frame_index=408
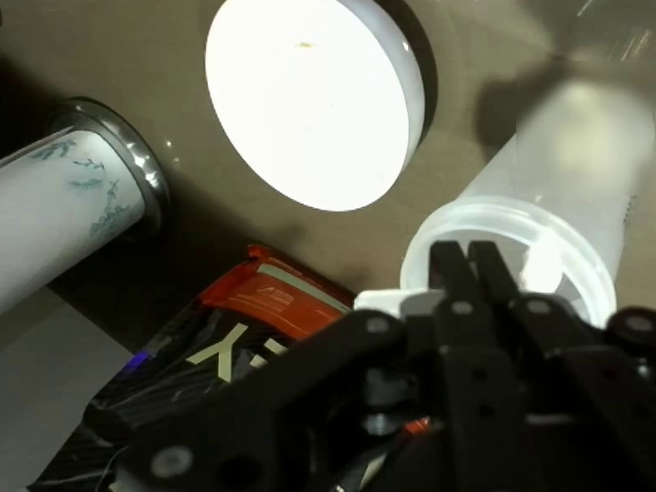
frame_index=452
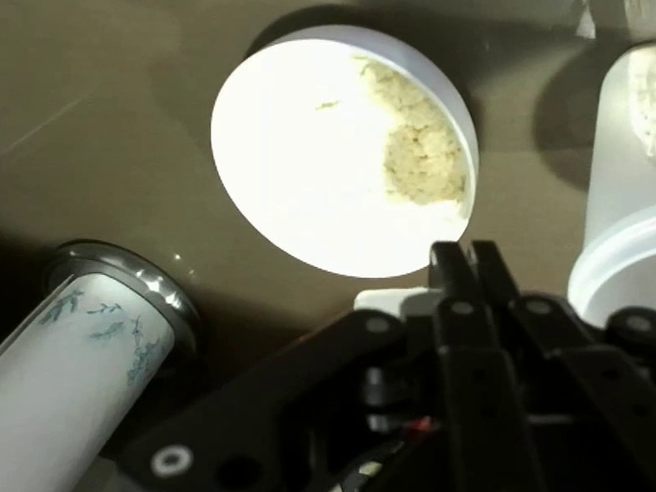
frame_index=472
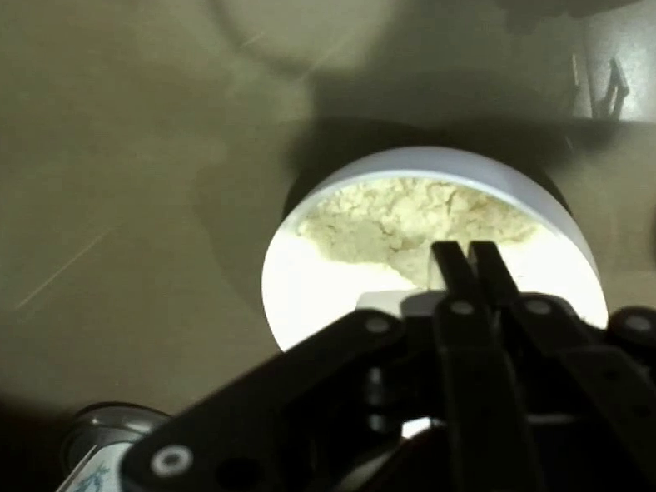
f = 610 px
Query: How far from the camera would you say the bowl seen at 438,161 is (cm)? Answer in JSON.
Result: {"result_cm": 25.6}
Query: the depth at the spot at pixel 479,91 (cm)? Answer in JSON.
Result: {"result_cm": 28.8}
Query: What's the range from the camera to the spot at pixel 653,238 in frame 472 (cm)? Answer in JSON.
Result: {"result_cm": 30.1}
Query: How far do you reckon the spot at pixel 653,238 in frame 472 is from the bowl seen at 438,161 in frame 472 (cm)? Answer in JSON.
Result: {"result_cm": 13.0}
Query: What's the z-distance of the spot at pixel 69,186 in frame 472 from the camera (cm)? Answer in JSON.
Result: {"result_cm": 40.6}
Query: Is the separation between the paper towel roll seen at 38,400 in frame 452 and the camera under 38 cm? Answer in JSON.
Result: {"result": false}
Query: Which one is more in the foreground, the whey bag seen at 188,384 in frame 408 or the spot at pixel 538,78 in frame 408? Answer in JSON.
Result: {"result": "spot at pixel 538,78 in frame 408"}
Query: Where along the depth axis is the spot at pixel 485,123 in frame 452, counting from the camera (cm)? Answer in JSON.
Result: {"result_cm": 38.1}
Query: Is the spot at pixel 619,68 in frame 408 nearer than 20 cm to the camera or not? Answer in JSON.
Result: {"result": false}
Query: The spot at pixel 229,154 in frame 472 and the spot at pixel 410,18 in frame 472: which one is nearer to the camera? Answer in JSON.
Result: {"result": "spot at pixel 410,18 in frame 472"}
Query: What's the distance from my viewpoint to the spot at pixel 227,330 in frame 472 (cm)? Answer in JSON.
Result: {"result_cm": 43.7}
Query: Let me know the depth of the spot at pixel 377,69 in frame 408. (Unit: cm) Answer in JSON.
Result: {"result_cm": 37.3}
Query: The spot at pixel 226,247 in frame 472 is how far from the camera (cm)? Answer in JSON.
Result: {"result_cm": 39.4}
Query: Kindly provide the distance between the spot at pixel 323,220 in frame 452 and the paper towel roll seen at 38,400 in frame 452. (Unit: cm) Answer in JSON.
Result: {"result_cm": 29.8}
